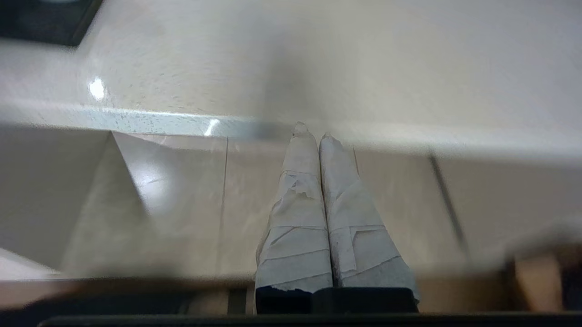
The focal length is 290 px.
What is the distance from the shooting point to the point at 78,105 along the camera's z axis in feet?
1.113

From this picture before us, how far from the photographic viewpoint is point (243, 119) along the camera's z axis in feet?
1.232

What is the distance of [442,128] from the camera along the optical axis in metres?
0.410

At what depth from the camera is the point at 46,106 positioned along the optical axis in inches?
13.10

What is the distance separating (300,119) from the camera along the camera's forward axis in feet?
1.266
